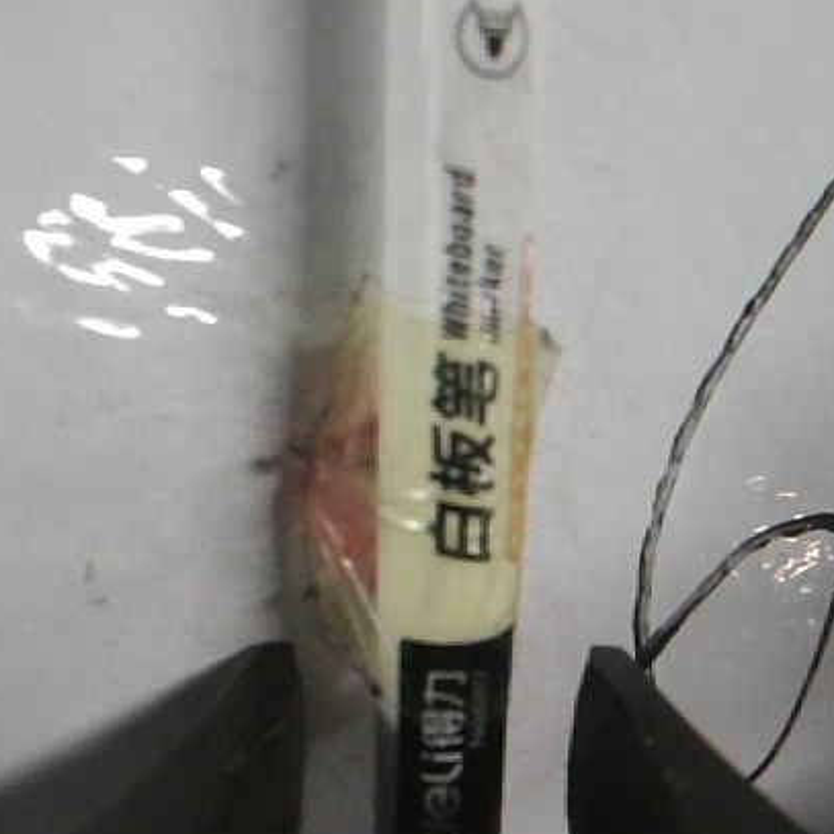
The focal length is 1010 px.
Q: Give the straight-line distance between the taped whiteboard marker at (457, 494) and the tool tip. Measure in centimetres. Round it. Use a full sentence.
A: The separation between the fingertips and the taped whiteboard marker at (457, 494) measures 3 centimetres.
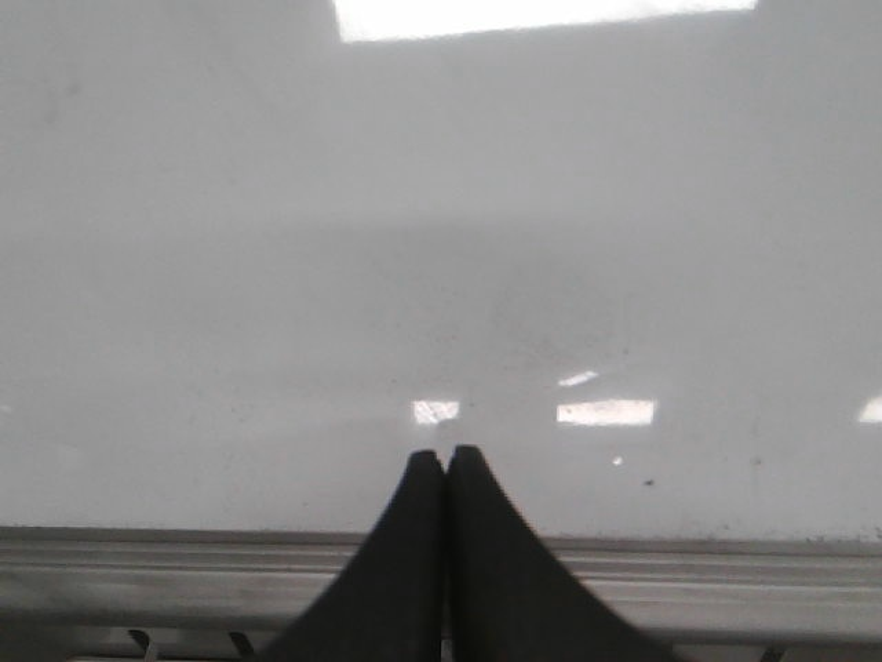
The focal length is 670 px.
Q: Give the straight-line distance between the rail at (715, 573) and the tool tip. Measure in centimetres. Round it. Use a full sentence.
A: The separation between the fingertips and the rail at (715, 573) measures 7 centimetres.
